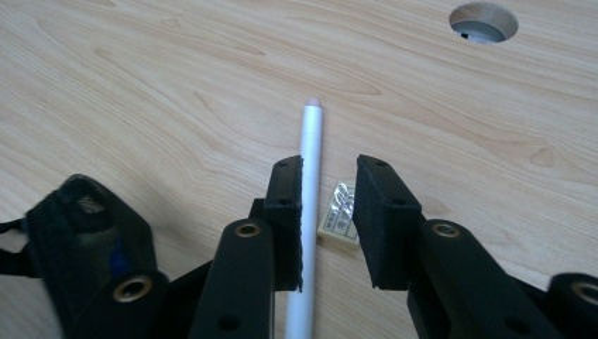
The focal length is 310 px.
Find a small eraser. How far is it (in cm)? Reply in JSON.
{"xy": [337, 212], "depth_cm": 16.3}
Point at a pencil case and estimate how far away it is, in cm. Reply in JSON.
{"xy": [83, 247], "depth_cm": 11.1}
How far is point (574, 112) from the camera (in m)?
0.193
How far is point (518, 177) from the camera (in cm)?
17.6
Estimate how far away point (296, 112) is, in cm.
21.4
